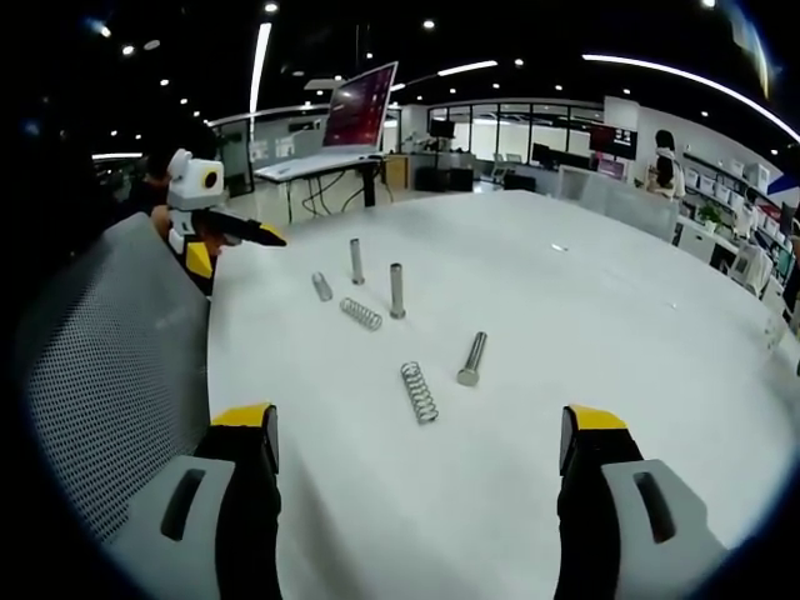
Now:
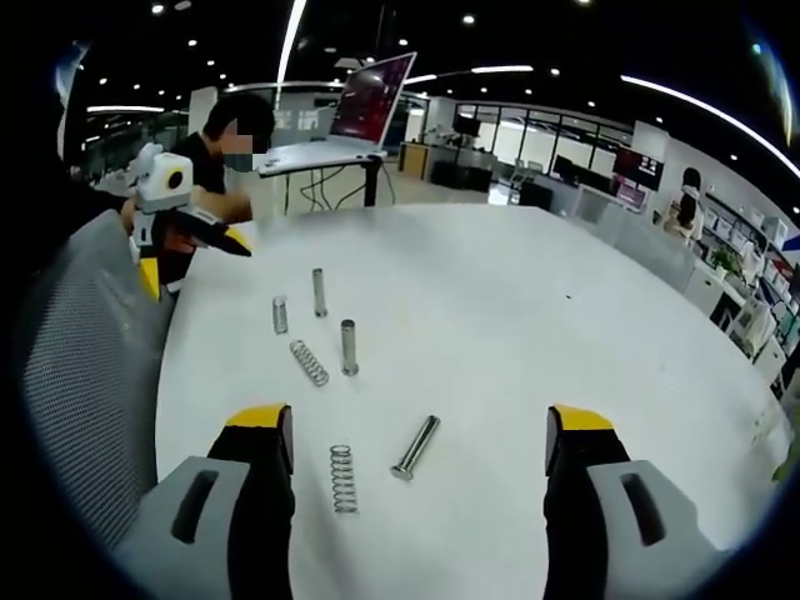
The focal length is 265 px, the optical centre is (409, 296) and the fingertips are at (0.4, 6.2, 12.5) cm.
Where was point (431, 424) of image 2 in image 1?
[481, 337]
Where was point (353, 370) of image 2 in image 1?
[401, 314]
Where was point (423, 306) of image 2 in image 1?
[445, 267]
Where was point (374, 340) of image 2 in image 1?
[412, 294]
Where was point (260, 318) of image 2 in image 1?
[302, 293]
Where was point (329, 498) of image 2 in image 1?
[408, 413]
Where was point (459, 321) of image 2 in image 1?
[479, 273]
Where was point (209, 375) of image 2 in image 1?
[263, 344]
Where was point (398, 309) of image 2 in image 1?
[424, 270]
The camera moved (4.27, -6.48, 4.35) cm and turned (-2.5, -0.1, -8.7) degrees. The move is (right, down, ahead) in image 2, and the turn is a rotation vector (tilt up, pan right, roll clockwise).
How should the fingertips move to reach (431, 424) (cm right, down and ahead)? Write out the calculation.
In image 1: (481, 337)
Lens distortion: too large to triangulate
Estimated depth ≈ 19.5 cm
Right of the camera ≈ 1.7 cm
Down from the camera ≈ 10.4 cm
From the fingertips = (right, down, depth) - fingertips = (1.7, 10.4, 19.5) - (0.4, 6.2, 12.5) = (1.3, 4.2, 7.0) cm
If I closed now, would that point be between the fingertips? no
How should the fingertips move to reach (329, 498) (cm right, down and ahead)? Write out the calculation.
In image 1: (408, 413)
Lens distortion: too large to triangulate
Estimated depth ≈ 13.8 cm
Right of the camera ≈ -5.6 cm
Down from the camera ≈ 14.0 cm
From the fingertips = (right, down, depth) - fingertips = (-5.6, 14.0, 13.8) - (0.4, 6.2, 12.5) = (-6.0, 7.8, 1.3) cm
If I closed now, would that point be between the fingertips? no
